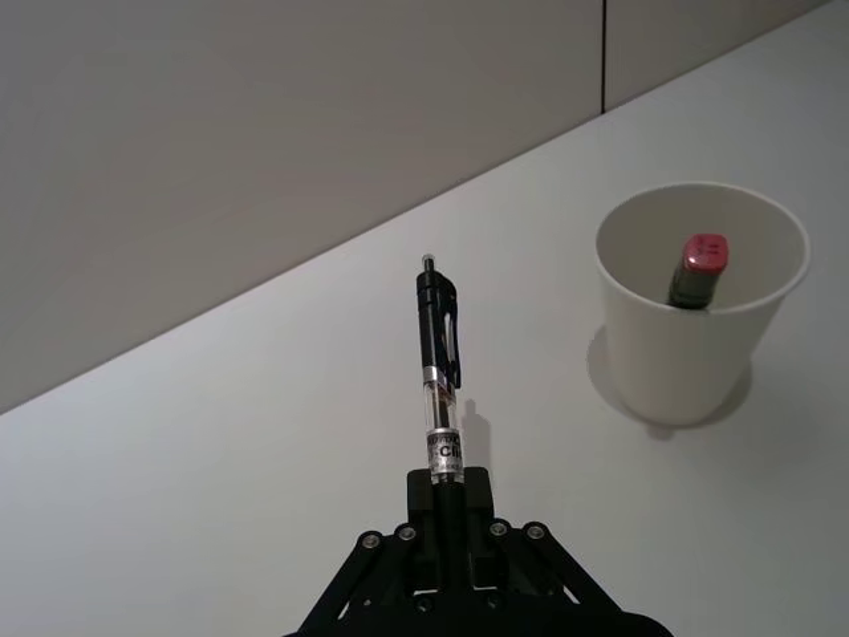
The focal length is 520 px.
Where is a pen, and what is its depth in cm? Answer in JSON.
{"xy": [703, 262], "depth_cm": 17.3}
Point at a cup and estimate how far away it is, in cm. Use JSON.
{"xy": [677, 361], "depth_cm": 23.7}
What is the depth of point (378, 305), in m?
0.41
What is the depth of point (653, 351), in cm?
23.8
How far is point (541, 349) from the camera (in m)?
0.35
